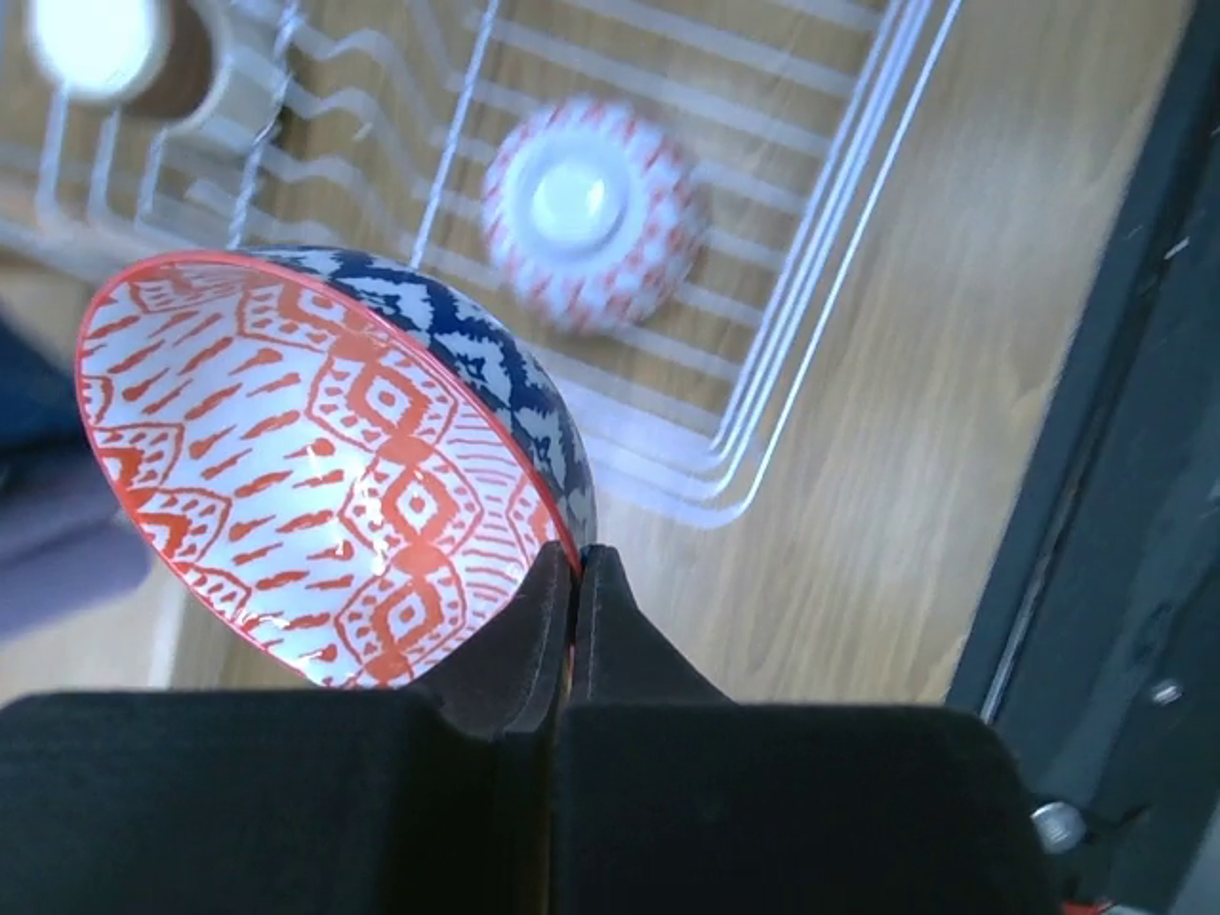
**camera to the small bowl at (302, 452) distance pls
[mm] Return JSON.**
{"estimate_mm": 182}

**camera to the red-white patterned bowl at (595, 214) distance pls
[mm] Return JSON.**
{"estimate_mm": 343}

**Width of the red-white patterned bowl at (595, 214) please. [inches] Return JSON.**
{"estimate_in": 4}

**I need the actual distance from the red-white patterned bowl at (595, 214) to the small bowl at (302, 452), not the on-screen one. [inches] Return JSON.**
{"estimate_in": 8}

